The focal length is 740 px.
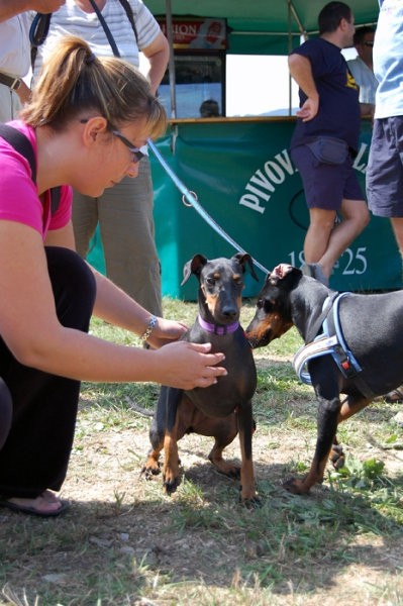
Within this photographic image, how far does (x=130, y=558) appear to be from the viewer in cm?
229

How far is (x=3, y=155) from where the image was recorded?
201cm

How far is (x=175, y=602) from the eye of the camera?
6.62 ft

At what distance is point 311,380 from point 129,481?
0.84m

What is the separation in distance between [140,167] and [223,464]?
181 cm

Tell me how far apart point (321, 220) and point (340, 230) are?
0.74 ft

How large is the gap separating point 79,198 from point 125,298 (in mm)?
1574

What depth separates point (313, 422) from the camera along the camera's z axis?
363 centimetres

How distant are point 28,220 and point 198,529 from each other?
124cm

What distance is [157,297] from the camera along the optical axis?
4.16 m

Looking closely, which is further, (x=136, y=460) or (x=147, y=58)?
(x=147, y=58)

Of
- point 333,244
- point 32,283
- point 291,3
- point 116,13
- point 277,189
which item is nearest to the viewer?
point 32,283

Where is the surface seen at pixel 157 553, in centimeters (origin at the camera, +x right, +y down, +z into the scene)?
(-14, 80, 236)

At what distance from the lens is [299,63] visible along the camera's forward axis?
18.0 ft

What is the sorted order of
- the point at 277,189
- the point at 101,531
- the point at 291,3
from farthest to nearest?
the point at 291,3
the point at 277,189
the point at 101,531

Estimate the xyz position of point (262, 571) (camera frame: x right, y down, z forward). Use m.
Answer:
(0.18, 0.80, 2.21)

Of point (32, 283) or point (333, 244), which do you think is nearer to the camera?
point (32, 283)

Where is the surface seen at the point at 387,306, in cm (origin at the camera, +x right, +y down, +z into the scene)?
(75, 1, 297)

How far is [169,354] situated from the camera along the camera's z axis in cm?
207

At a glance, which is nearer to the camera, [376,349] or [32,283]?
[32,283]

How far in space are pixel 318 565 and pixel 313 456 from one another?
34.8 inches

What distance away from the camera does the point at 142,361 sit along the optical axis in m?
2.04

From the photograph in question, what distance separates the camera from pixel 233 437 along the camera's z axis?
3.05m
